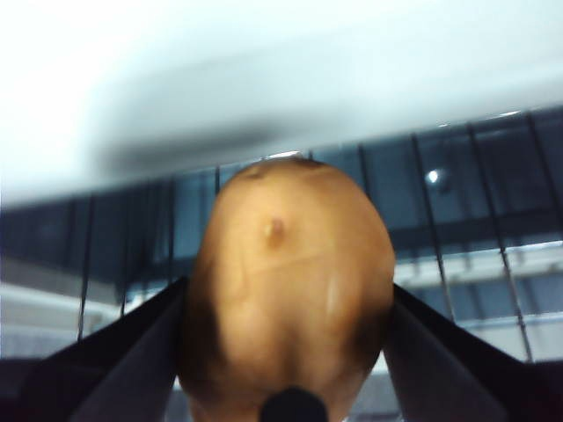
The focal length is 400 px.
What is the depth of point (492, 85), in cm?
12.1
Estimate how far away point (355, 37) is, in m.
0.100
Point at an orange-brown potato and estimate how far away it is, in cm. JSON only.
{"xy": [290, 294], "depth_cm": 9.0}
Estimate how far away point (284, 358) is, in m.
0.088
